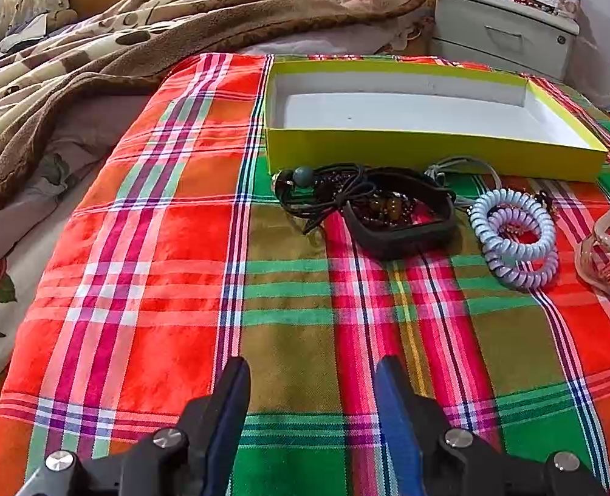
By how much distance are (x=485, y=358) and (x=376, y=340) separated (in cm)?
5.2

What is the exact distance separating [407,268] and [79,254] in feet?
0.619

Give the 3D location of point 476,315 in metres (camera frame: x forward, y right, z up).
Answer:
(0.166, 0.083, -0.032)

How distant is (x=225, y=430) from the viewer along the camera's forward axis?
8.4 cm

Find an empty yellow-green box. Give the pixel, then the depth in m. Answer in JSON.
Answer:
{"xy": [432, 150], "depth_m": 0.233}

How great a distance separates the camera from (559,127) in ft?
0.956

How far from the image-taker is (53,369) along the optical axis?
142mm

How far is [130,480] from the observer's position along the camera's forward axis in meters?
0.059

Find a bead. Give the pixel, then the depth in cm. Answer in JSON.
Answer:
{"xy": [304, 175], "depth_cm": 22.1}

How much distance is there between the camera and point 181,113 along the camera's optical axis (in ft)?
1.032

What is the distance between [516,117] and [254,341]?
34.2cm

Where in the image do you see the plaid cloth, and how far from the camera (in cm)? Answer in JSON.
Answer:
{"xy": [194, 278], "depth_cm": 18.4}

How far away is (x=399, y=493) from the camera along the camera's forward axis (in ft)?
0.364

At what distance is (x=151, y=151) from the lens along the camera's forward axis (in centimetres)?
27.5

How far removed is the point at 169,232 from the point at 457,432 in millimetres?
182

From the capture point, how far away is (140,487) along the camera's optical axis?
0.190 feet

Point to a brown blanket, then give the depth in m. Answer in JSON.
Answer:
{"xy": [12, 107], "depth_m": 0.499}

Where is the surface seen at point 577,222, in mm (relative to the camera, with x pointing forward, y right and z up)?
(216, 195, 21)

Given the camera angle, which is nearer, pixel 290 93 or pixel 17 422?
pixel 17 422

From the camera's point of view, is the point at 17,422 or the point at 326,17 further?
the point at 326,17

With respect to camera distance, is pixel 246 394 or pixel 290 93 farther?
pixel 290 93
